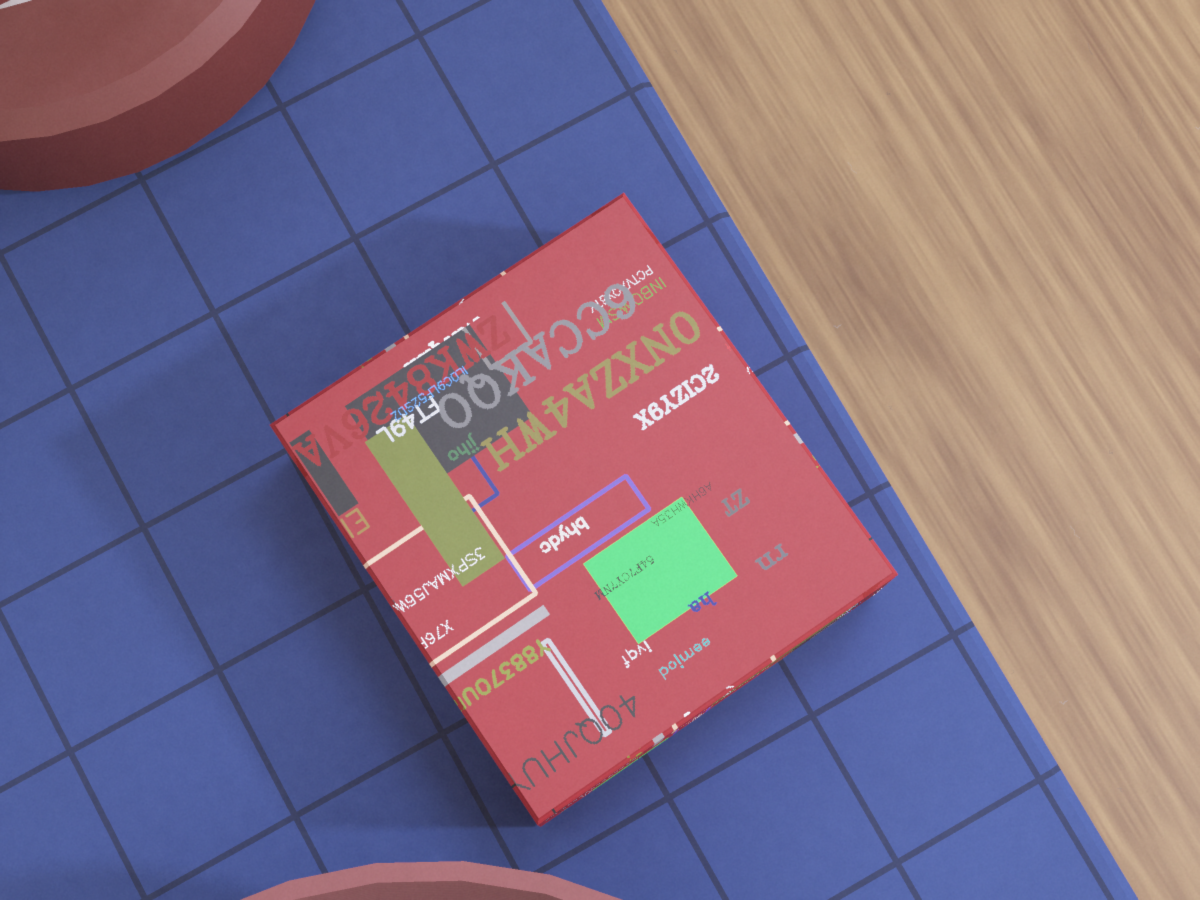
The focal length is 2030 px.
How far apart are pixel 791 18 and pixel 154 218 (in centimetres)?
77.7

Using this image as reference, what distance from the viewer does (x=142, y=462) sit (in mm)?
371

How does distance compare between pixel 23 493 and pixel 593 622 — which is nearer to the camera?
pixel 593 622

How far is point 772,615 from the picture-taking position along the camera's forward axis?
0.34 metres

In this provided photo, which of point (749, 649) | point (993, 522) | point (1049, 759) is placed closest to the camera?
point (749, 649)

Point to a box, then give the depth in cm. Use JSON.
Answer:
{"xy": [583, 507], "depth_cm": 34.1}

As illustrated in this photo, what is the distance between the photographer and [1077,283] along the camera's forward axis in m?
1.08

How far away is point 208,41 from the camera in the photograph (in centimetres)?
35.2

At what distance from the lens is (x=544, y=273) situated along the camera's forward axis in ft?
1.15

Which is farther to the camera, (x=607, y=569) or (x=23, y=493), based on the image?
(x=23, y=493)

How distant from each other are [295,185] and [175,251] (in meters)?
0.03

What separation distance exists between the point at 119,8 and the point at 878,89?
0.80 metres

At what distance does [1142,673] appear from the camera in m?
1.04

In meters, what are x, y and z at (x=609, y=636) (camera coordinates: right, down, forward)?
(0.002, 0.031, 0.337)

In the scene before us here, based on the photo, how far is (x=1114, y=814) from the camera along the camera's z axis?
1029mm

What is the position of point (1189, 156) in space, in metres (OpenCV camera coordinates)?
(0.318, -0.158, 1.096)

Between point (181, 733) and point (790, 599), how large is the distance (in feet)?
0.37

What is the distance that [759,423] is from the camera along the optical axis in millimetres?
344
